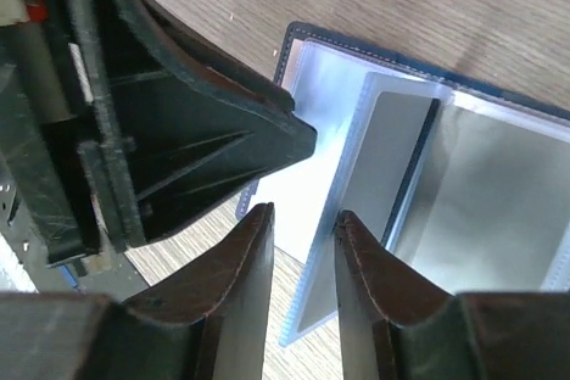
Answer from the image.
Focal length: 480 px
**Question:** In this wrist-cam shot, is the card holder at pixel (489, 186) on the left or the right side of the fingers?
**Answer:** Right.

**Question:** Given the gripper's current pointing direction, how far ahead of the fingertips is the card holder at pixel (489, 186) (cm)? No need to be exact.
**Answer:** 2 centimetres.

